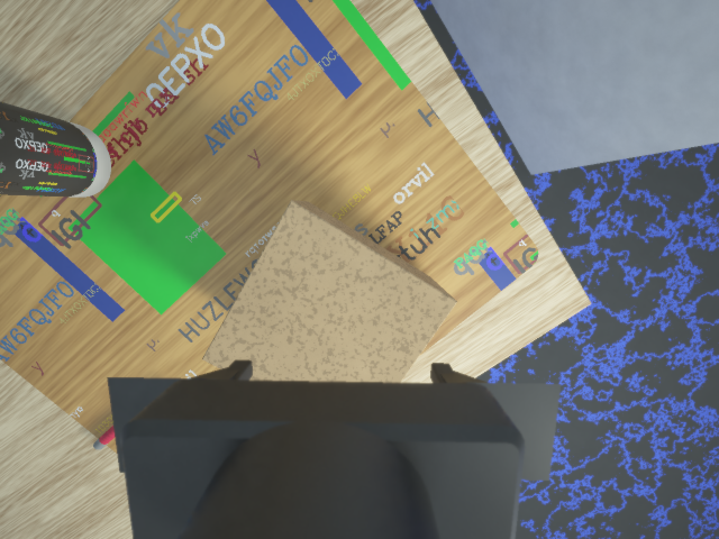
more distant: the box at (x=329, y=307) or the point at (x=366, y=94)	the point at (x=366, y=94)
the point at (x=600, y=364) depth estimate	38.4 inches
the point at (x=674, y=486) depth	42.4 inches
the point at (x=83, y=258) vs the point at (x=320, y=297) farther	the point at (x=83, y=258)
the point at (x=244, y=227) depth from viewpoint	10.8 inches
